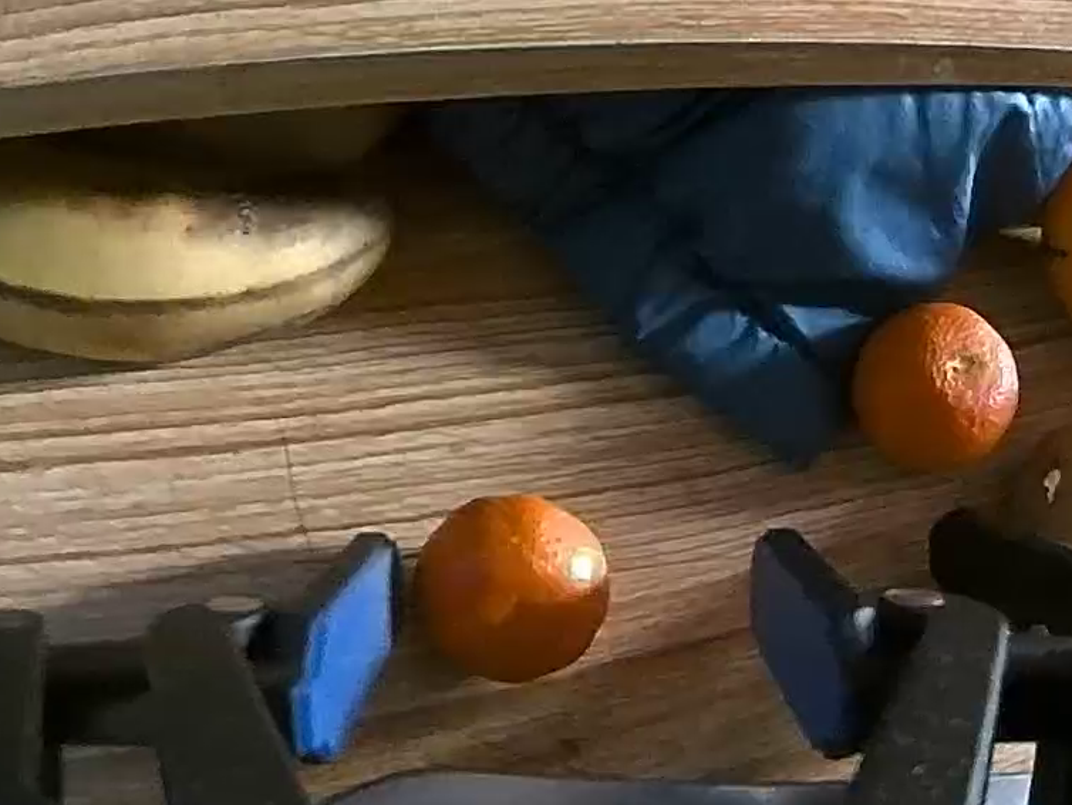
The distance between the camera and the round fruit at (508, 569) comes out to 14.8 centimeters.
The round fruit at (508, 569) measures 2.9 centimeters across.
